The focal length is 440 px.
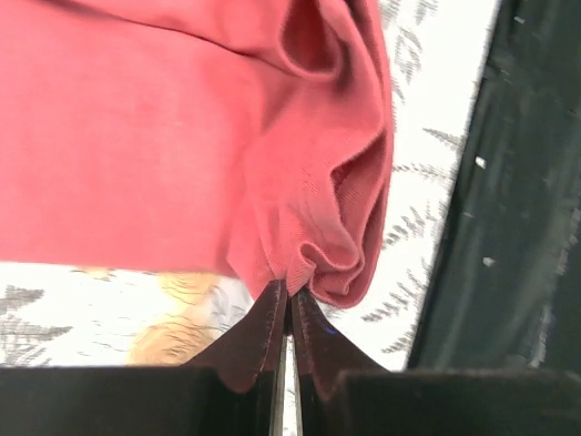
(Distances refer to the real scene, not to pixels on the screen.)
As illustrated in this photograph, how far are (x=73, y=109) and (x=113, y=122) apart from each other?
0.051ft

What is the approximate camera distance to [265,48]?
0.177 meters

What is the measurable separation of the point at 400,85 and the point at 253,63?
70 millimetres

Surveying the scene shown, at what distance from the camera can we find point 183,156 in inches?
7.15

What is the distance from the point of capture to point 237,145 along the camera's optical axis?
0.185 metres

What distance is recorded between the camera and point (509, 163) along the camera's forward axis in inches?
8.66

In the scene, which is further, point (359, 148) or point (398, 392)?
point (359, 148)

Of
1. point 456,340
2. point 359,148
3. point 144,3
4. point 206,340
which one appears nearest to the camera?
point 359,148

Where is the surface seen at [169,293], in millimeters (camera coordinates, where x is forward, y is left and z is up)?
(191, 54, -33)

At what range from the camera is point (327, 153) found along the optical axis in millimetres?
150

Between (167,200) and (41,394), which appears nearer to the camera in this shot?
(41,394)

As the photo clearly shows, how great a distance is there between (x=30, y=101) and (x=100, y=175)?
1.48 inches

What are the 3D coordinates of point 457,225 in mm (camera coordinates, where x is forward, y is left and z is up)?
(217, -84, -4)

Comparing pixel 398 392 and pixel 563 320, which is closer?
pixel 398 392

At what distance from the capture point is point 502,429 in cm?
3.0

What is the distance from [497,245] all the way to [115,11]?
203mm

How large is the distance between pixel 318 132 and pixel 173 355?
11.8cm

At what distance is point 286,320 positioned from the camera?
0.361ft

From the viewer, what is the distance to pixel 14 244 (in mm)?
174

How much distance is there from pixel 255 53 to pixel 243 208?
63 millimetres

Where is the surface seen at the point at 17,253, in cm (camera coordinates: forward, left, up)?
(17.5, 11.1, -1.4)

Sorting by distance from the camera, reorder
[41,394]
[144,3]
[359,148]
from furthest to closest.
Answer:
1. [144,3]
2. [359,148]
3. [41,394]

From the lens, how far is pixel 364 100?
152 mm
